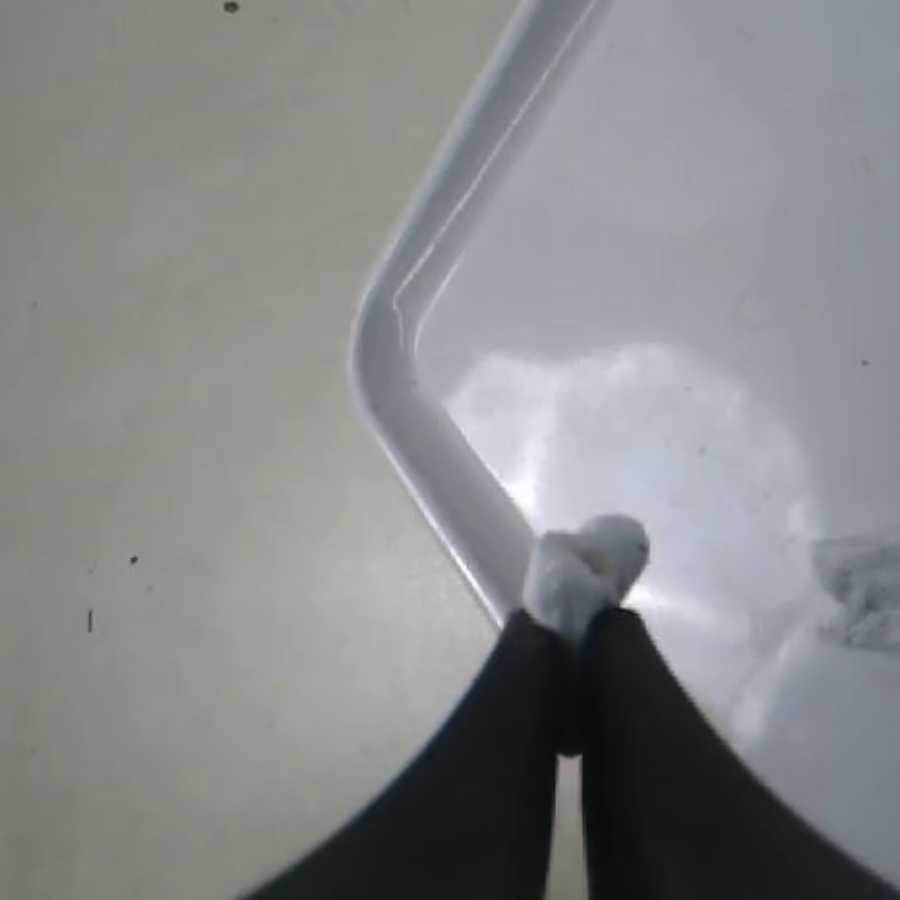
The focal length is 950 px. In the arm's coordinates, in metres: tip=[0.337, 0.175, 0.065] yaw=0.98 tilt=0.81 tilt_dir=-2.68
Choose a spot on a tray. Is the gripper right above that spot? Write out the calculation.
Tray: at (751, 275)
Where the gripper would land: (854, 603)
Offset right in the image ≈ -0.026 m
Offset up in the image ≈ 0.066 m
Image right, in the arm's axes = (cos(yaw), sin(yaw)) = (cos(0.98), sin(0.98)) = (0.557, 0.830)
Image up, in the arm's axes = (-sin(yaw), cos(yaw)) = (-0.830, 0.557)
Move = offset right × image right + offset up × image up = -0.026 × (0.557, 0.830) + 0.066 × (-0.830, 0.557) = (-0.069, 0.015) m
Target = tip + move = (0.337, 0.175) + (-0.069, 0.015) = (0.268, 0.190) m
Distance to move = √((-0.069)² + 0.015²) = 0.071 m
Lined up (within 0.02 m)? 0.071 ≥ 0.02, so no
